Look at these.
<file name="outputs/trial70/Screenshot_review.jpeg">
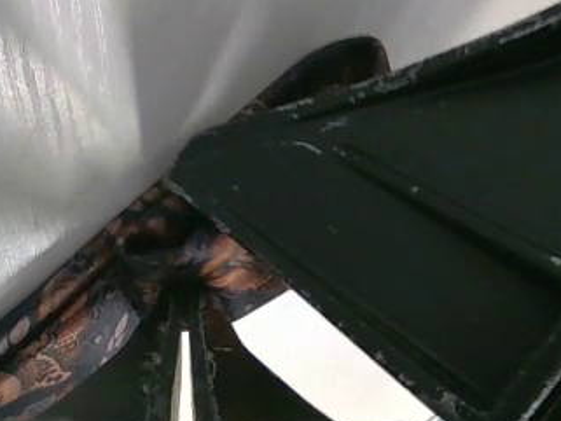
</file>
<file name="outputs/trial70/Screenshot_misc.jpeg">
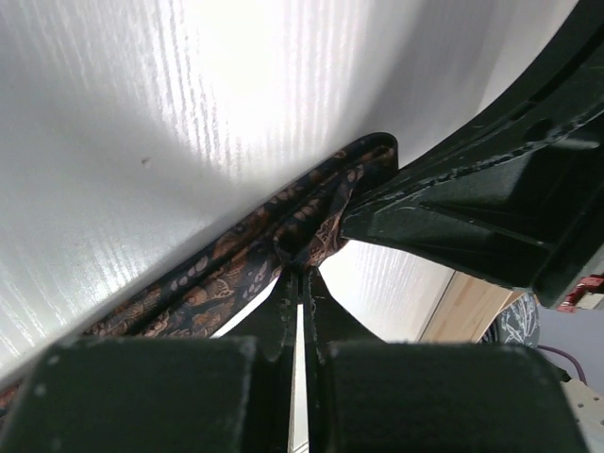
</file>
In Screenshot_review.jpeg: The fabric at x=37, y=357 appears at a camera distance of 14 cm.
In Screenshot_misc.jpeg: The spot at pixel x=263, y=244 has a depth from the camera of 14 cm.
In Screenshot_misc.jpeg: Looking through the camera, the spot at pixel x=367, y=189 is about 15 cm away.
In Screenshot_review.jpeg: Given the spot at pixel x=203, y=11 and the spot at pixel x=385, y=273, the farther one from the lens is the spot at pixel x=203, y=11.
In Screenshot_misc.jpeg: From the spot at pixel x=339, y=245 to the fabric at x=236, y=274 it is 5 cm.
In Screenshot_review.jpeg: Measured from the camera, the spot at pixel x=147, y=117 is 13 cm away.
